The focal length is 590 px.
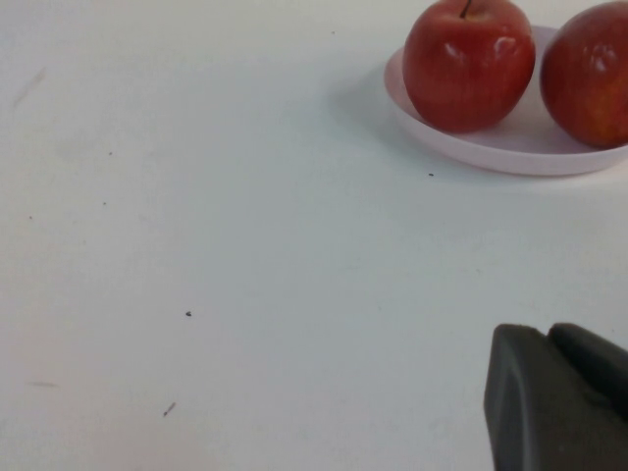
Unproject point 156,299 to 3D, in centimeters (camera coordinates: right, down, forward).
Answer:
(-7.6, 2.8, 29.3)

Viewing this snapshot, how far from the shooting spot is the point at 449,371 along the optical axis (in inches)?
10.01

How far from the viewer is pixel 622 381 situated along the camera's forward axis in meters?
0.088

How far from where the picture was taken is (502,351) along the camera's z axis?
4.11 inches

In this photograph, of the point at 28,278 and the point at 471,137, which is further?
the point at 471,137

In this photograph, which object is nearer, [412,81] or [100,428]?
[100,428]

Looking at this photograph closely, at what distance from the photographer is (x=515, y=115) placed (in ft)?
1.317

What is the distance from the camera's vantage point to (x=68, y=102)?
1.478ft

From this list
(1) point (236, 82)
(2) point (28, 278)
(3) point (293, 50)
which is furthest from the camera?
(3) point (293, 50)

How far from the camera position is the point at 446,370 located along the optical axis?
0.836 feet

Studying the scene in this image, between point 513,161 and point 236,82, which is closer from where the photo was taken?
point 513,161

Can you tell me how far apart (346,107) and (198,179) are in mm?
127

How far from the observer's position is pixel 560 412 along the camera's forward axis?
7.9 cm

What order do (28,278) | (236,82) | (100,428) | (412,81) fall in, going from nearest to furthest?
(100,428), (28,278), (412,81), (236,82)

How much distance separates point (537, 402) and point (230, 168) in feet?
1.031

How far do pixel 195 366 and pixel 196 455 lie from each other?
0.043m

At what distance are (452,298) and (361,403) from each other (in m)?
0.074

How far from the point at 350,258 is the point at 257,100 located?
0.185 metres

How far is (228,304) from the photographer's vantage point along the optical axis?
0.289 metres

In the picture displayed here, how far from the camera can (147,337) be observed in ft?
0.905

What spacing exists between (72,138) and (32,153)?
0.027m

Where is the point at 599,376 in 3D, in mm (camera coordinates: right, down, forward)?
(43, 20, 89)

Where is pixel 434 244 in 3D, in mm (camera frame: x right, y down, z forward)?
(66, 1, 314)
